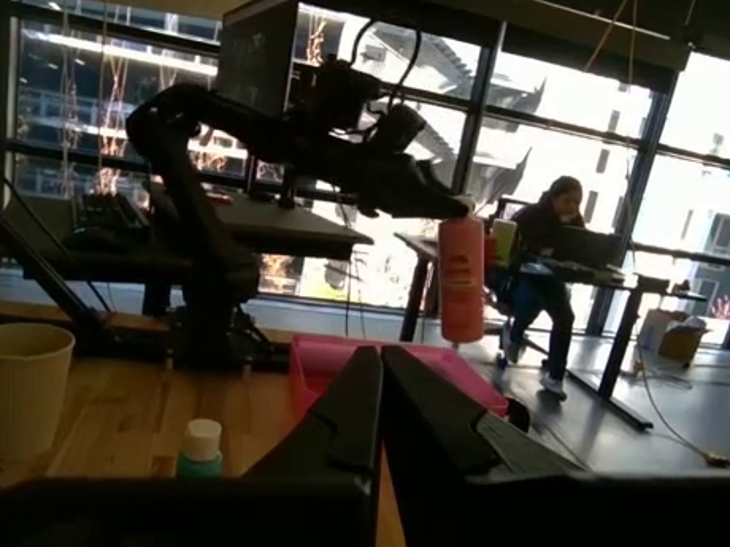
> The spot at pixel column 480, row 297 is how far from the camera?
That's 56.3 centimetres.
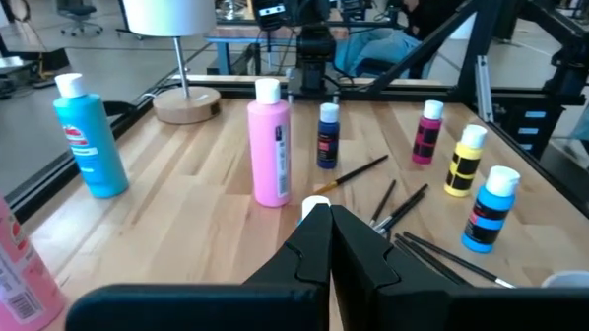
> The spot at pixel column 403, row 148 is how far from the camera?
That's 56.1 centimetres.
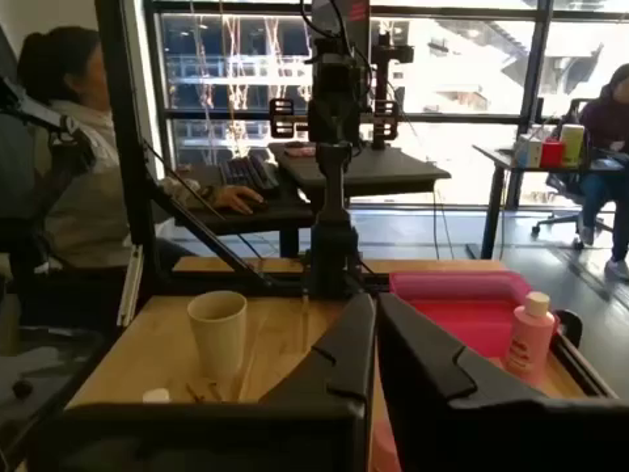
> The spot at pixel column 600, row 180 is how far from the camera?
That's 270.0 centimetres.
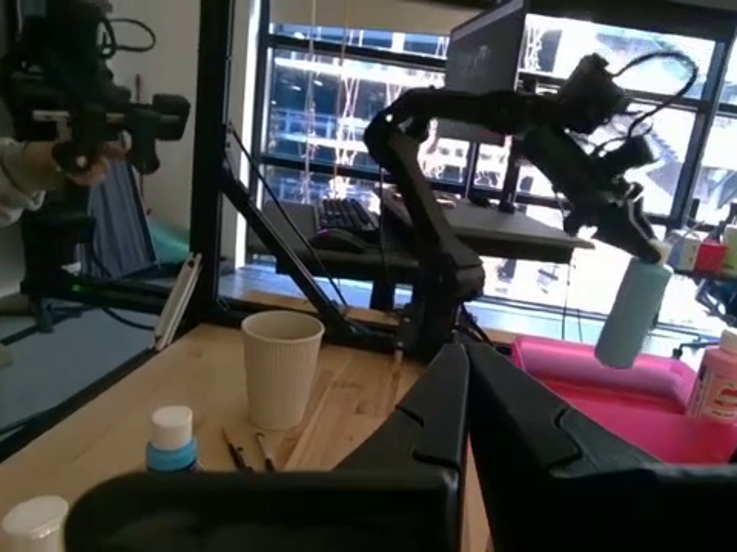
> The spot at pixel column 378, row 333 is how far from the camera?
That's 75.2 centimetres.
